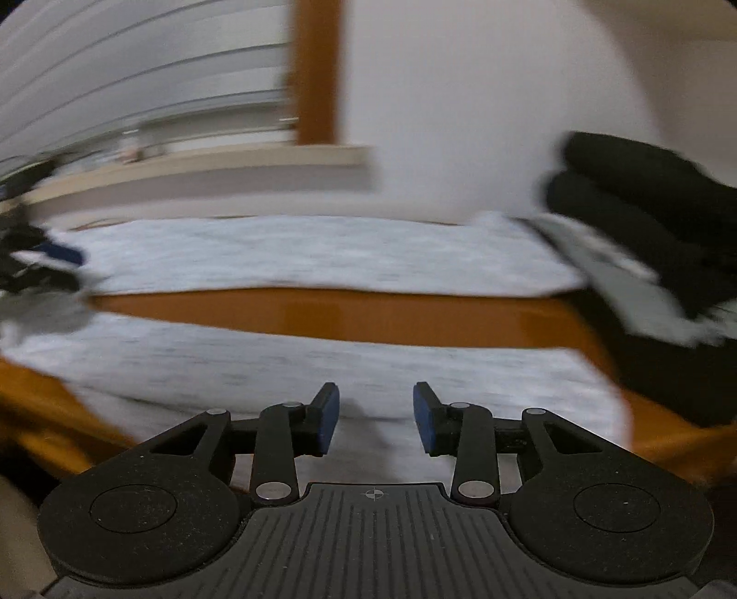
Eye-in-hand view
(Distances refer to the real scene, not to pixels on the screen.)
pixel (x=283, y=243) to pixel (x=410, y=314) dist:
19.4 cm
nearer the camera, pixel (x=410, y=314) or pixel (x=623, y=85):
Pixel (x=410, y=314)
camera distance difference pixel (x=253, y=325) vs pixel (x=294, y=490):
21.3 cm
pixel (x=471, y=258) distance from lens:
40.1 cm
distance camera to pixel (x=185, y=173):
45.5 cm
